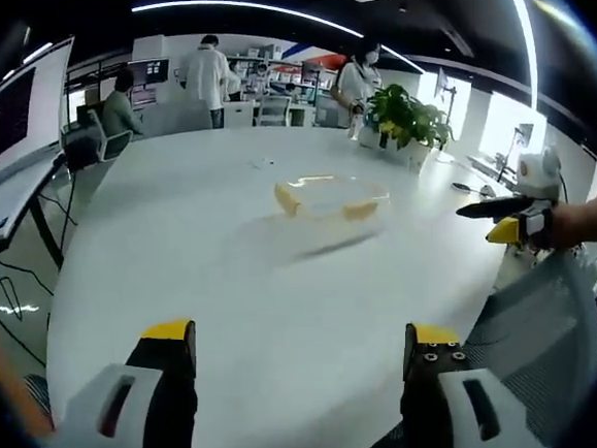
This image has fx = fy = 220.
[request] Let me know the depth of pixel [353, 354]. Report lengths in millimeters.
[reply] 189 mm
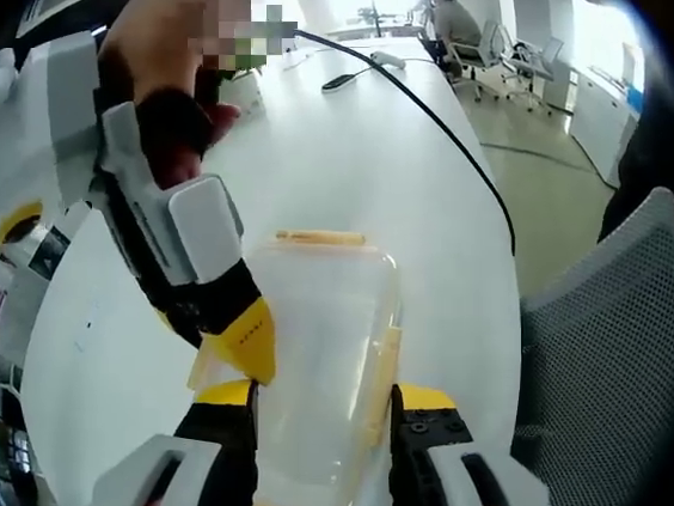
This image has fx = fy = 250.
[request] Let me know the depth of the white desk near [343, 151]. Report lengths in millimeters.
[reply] 364 mm
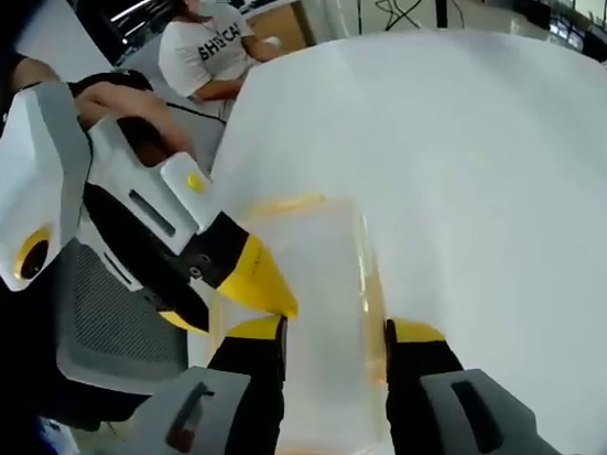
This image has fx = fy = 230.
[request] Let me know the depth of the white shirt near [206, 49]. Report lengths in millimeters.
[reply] 544 mm
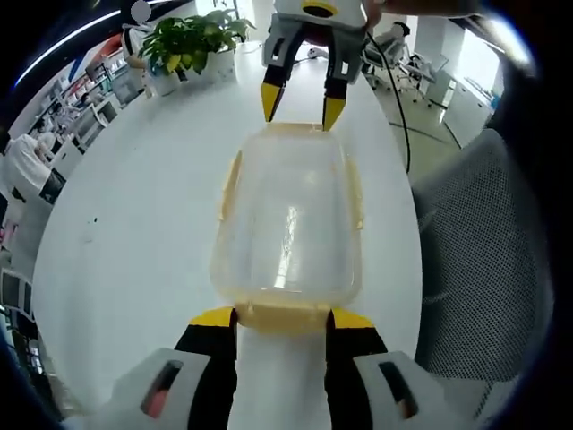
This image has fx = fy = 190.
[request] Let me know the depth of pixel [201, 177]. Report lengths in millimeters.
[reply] 282 mm
